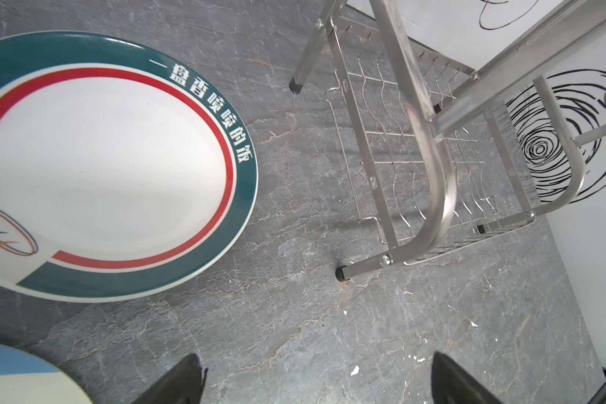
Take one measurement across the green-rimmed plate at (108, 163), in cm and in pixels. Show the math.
Physical size ~ 20.0 cm
Opposite edges: (113, 38), (113, 300)
Size in pixels = 300 - 38 = 262 px
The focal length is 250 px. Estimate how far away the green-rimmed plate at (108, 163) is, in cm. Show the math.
Depth = focal length * physical size / size in pixels = 250 * 20.0 / 262 = 19.1 cm
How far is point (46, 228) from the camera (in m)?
0.17
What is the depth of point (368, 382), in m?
0.26
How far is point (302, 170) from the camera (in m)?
0.29
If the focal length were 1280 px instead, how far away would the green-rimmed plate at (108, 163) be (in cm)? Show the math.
Depth = focal length * physical size / size in pixels = 1280 * 20.0 / 262 = 97.7 cm
